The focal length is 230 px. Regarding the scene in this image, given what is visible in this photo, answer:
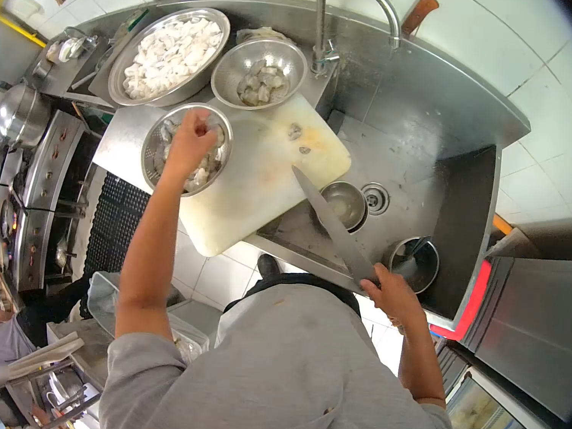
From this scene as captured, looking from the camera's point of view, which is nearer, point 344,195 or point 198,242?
point 198,242

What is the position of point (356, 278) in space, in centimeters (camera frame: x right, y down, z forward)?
(13.8, 12.3, 42.6)

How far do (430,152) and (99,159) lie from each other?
1162 mm

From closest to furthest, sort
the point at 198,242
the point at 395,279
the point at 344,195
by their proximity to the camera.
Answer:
1. the point at 395,279
2. the point at 198,242
3. the point at 344,195

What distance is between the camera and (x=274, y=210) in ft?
1.569

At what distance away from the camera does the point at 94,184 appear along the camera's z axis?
1424mm

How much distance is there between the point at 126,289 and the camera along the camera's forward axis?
0.250m

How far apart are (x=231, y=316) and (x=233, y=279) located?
889mm

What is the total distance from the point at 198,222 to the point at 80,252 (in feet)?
6.137

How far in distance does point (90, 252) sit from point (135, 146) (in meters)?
1.549

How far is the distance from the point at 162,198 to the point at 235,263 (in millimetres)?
1105

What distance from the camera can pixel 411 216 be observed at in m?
0.773

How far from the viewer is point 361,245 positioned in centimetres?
78.5

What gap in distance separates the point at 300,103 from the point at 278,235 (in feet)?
1.422

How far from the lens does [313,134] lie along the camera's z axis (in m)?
0.487

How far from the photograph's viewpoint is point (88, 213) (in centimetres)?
143.9

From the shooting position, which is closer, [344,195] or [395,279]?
[395,279]

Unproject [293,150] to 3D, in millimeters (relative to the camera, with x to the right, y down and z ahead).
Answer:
(17, -134, 482)

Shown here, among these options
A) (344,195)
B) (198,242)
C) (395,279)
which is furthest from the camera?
(344,195)

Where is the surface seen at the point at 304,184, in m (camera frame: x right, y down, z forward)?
(0.037, -0.061, 0.467)

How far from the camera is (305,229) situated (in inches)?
30.86

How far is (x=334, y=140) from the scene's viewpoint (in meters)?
0.486

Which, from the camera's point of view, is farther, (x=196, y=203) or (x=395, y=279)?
(x=196, y=203)
